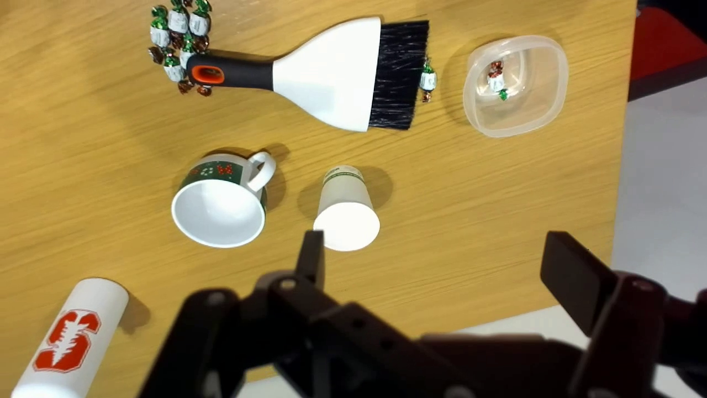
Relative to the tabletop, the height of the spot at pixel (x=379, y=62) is 20 millimeters.
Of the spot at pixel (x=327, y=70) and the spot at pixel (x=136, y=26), the spot at pixel (x=136, y=26) is lower.
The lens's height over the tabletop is 511 millimeters.
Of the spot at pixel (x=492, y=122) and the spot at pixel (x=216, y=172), the spot at pixel (x=492, y=122) is lower.
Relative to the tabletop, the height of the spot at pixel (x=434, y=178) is 0 millimeters.
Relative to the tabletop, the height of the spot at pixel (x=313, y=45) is 26 millimeters.
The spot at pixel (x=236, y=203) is 19 millimeters above the tabletop.
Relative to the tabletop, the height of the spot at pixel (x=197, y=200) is 35 millimeters.
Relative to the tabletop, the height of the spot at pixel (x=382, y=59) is 19 millimeters.
